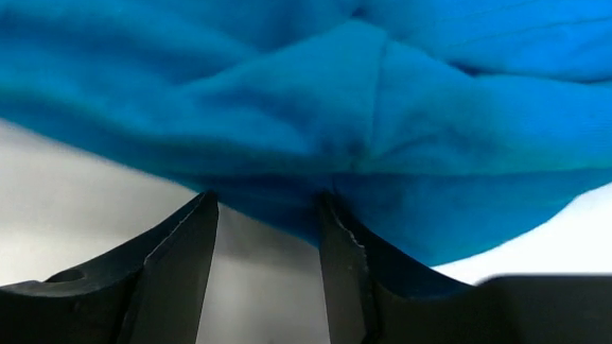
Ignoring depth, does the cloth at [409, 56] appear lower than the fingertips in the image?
no
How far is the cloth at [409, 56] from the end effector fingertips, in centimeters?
6.9cm
